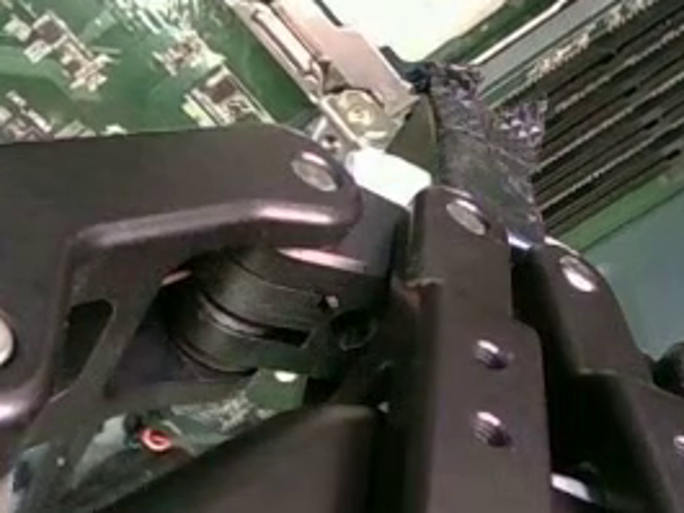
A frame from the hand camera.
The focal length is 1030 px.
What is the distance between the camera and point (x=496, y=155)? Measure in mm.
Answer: 151 millimeters
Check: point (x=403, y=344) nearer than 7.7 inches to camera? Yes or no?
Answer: Yes
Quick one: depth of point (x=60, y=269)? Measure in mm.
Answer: 82 millimeters
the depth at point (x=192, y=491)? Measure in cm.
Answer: 7.4 centimeters
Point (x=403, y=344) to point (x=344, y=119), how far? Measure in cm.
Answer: 14.5 centimeters
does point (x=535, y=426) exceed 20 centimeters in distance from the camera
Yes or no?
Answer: No
